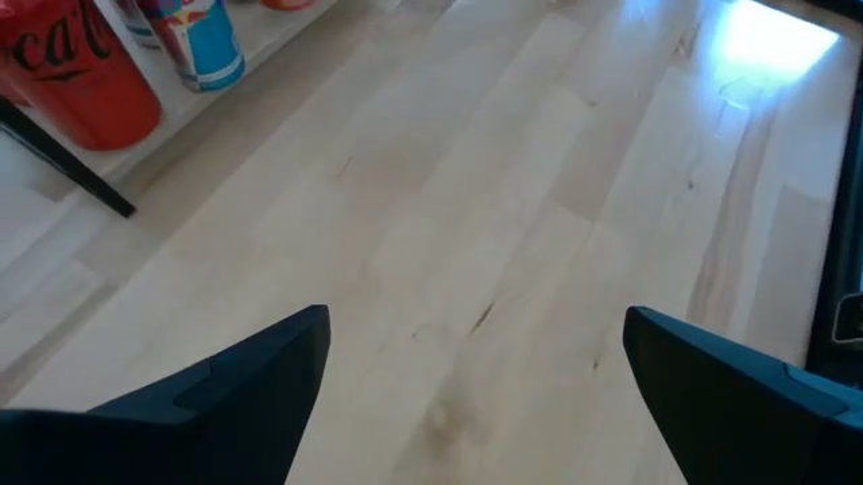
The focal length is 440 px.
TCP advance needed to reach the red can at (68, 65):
16.9 cm
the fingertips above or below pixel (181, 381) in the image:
above
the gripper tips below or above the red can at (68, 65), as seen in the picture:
below
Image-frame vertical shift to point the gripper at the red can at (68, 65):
up
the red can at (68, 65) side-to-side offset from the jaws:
22.0 cm left
